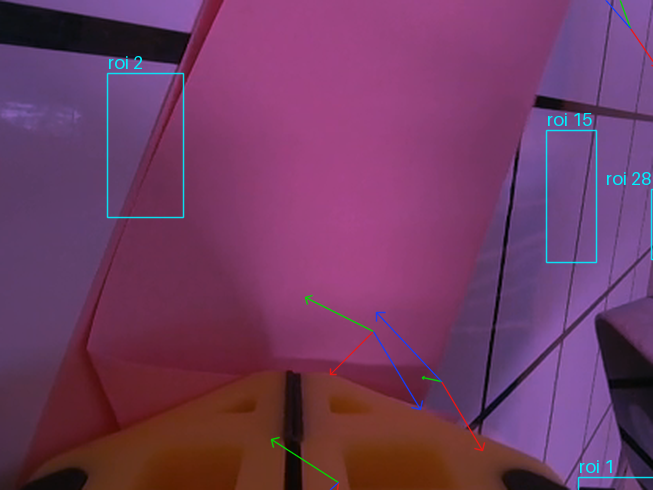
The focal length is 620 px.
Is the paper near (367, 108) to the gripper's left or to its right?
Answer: Right!
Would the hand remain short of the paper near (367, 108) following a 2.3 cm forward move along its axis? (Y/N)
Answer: Y
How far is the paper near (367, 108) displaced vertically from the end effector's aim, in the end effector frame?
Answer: About 3.3 cm up.
